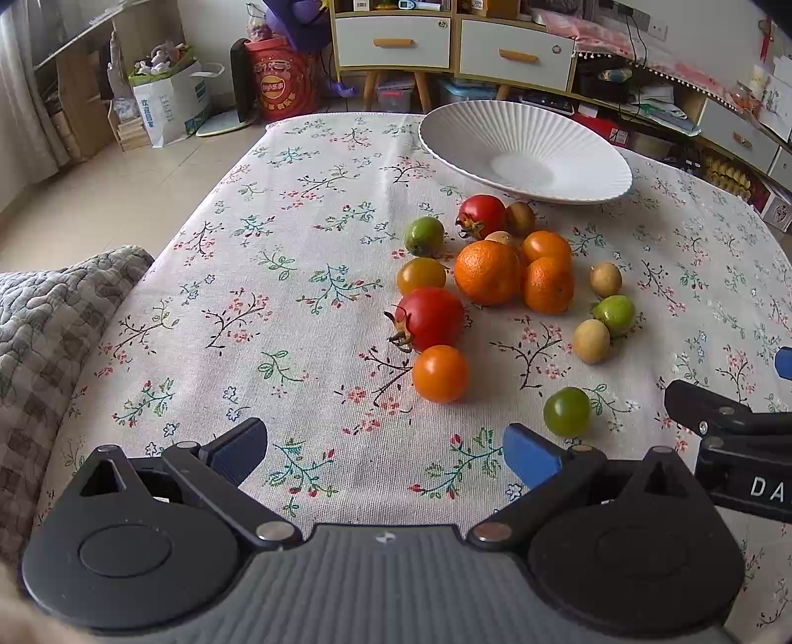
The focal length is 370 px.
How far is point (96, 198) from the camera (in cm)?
105.9
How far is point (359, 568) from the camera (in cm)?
4.8
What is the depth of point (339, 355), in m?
0.221
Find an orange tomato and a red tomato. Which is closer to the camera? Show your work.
Orange tomato: pixel (441, 372), depth ≈ 18.2 cm
Red tomato: pixel (482, 213), depth ≈ 25.5 cm
Depths: 18.2 < 25.5
Answer: orange tomato
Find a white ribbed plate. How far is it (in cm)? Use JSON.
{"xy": [523, 150], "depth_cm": 34.1}
